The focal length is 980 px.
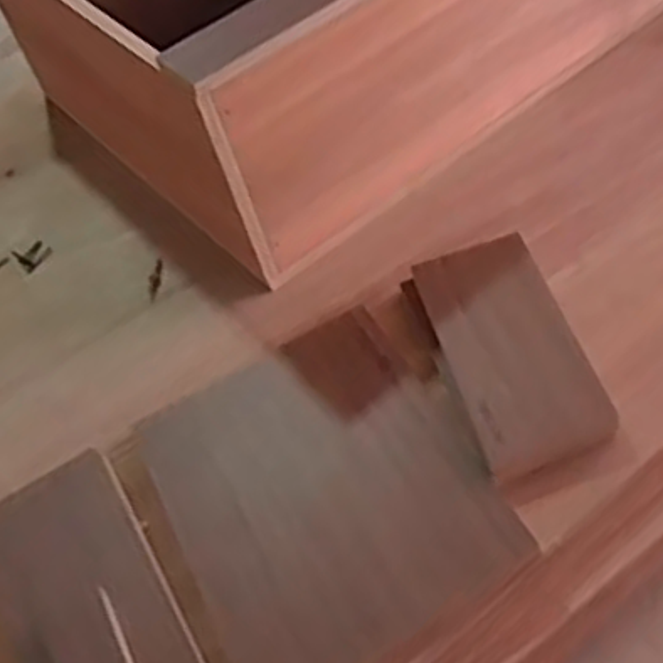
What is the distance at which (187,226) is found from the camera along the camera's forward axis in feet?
4.455

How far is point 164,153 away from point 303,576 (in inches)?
21.63

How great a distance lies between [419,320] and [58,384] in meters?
0.444

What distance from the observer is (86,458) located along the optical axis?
3.797 feet

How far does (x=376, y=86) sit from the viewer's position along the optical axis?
3.917ft

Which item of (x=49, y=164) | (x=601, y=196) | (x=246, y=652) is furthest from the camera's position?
(x=49, y=164)

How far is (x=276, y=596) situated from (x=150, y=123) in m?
0.567

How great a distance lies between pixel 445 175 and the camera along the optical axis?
1326 mm

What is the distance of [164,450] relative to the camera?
1118 millimetres

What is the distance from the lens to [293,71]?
1.099m

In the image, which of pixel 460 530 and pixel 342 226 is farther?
pixel 342 226

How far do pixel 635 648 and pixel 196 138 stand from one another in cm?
71.6

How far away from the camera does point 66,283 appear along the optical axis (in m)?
1.360

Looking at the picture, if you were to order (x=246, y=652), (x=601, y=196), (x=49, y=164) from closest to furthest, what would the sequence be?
(x=246, y=652)
(x=601, y=196)
(x=49, y=164)

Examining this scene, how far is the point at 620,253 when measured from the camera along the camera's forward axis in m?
1.162

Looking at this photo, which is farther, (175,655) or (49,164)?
(49,164)

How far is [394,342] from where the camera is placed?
3.789 feet

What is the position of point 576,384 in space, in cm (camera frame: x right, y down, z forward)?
(25.9, 5.5, 102.6)

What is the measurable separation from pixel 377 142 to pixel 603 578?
59.2 cm

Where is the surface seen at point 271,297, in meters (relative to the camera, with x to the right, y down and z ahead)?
(-0.072, -0.046, 1.250)

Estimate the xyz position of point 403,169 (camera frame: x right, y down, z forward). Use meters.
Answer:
(0.095, -0.217, 1.288)

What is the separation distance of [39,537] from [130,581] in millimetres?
118

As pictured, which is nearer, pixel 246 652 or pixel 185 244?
pixel 246 652
